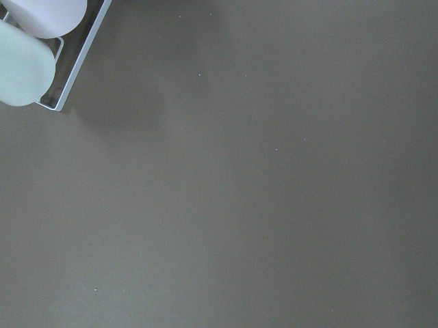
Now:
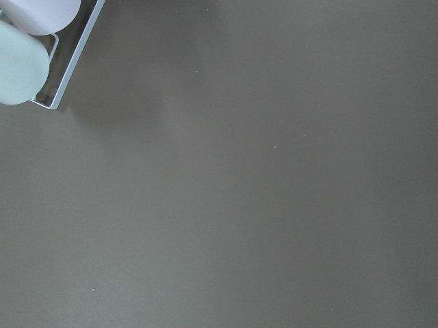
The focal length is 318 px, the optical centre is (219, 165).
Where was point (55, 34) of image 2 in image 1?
[61, 38]
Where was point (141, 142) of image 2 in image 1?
[144, 144]
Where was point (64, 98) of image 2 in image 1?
[69, 100]
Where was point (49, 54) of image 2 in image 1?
[55, 57]
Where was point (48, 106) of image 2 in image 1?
[53, 108]
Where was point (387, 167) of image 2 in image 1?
[388, 170]
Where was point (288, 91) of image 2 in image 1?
[290, 95]
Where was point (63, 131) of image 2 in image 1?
[67, 132]
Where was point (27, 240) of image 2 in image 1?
[30, 240]
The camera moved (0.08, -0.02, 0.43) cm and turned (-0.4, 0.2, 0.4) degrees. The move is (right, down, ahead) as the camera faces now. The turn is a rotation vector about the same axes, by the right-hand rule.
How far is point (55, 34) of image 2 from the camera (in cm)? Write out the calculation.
In image 1: (61, 38)
Lens distortion: small
With the camera's turn undone = (61, 38) rotated by (0.4, -0.2, -0.4) degrees = (58, 36)
Parallax in x = 58 − 55 = 3 px, too small to triangulate
Estimated depth ≈ 38.2 cm
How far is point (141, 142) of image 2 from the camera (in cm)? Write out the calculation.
In image 1: (144, 144)
Lens distortion: small
With the camera's turn undone = (144, 144) rotated by (0.4, -0.2, -0.4) degrees = (143, 142)
Parallax in x = 143 − 141 = 2 px, too small to triangulate
Estimated depth ≈ 41.0 cm
